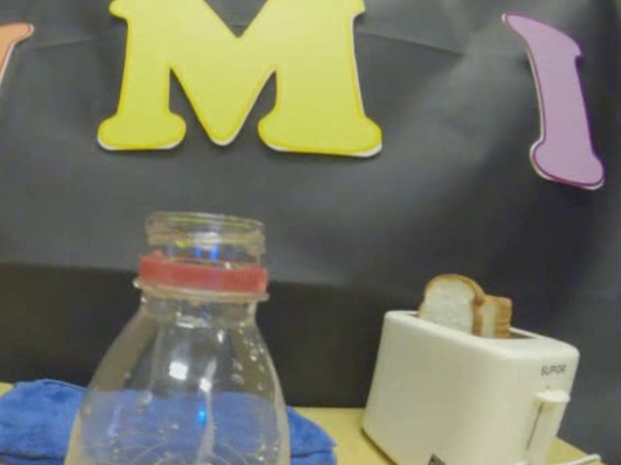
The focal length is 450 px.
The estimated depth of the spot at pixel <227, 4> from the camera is 56.9 cm.
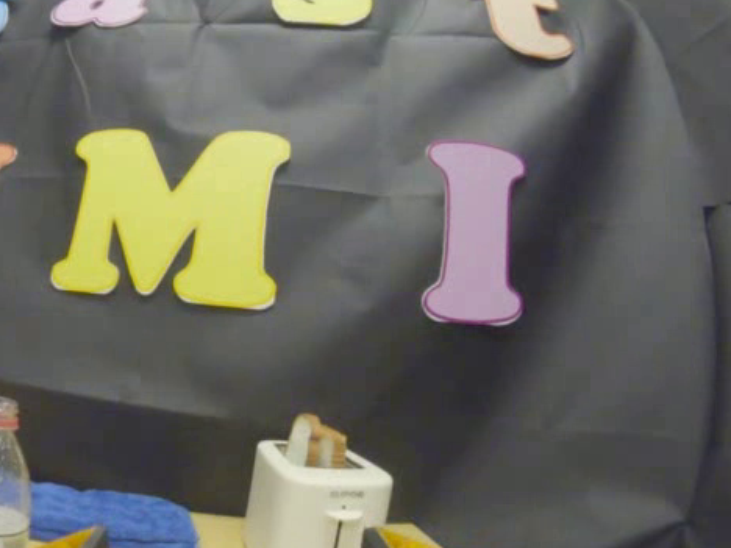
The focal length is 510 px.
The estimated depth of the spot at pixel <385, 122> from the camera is 78.6 cm.
